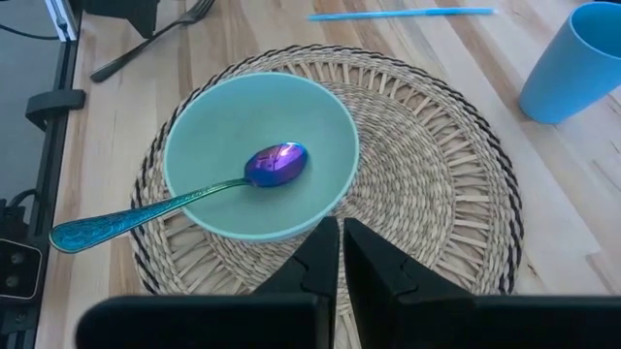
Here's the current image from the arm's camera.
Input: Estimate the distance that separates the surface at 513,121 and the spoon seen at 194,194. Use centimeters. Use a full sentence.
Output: The vector from the surface at 513,121 to the spoon seen at 194,194 has a length of 35 cm.
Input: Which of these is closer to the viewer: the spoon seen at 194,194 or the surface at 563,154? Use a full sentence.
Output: Checking the spoon seen at 194,194 against the surface at 563,154, the one with less depth is the spoon seen at 194,194.
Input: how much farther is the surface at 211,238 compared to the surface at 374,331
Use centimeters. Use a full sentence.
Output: Relative to the camera, the surface at 211,238 is deeper than the surface at 374,331 by 21 cm.
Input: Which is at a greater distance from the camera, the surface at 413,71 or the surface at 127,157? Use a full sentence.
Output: Looking at the surface at 413,71 and the surface at 127,157, the one further back is the surface at 413,71.
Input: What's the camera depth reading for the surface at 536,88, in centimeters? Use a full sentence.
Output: The depth of the surface at 536,88 is 34 cm.
